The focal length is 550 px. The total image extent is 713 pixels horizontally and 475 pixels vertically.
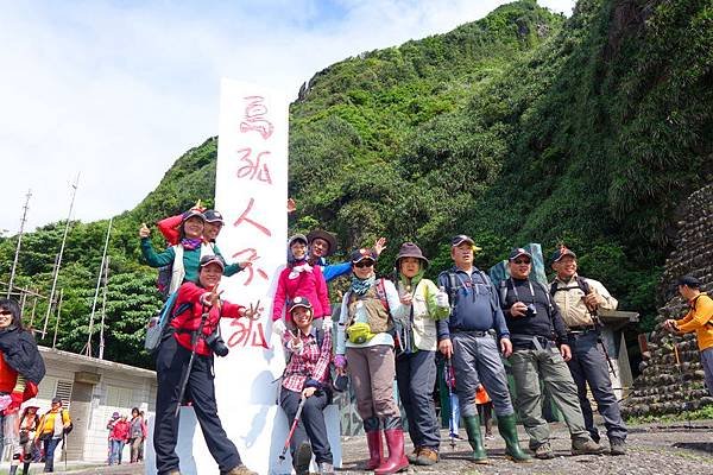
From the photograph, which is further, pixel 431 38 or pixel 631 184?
pixel 431 38

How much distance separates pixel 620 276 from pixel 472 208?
29.6ft

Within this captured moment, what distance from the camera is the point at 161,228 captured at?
4.44 m

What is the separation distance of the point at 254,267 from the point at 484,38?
58.1 m

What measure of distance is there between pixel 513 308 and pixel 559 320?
17.2 inches

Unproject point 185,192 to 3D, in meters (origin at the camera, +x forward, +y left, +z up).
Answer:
(41.59, 12.90, 3.37)

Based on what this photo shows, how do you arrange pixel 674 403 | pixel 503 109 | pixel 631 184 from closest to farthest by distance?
pixel 674 403 < pixel 631 184 < pixel 503 109

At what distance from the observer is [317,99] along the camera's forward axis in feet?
172

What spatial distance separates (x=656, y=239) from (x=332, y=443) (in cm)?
1353

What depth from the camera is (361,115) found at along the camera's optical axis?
148 feet

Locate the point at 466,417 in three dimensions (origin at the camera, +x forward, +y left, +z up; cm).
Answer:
(415, -83, -136)

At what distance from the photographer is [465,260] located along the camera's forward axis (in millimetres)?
4535

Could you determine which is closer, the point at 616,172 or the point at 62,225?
the point at 616,172

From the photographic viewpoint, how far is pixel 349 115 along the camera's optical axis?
44.6m

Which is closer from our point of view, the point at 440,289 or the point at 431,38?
the point at 440,289

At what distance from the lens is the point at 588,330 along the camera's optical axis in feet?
15.0

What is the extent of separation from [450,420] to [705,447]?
3.04 m

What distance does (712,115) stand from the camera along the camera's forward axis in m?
13.6

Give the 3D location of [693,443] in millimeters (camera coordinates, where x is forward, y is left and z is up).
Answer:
(5176, -3172, -1941)

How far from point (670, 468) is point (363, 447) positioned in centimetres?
424

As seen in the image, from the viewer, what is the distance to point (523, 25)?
58250mm

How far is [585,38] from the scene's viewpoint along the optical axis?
23.0 metres

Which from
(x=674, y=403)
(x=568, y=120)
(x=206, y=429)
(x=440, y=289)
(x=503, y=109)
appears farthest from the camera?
(x=503, y=109)
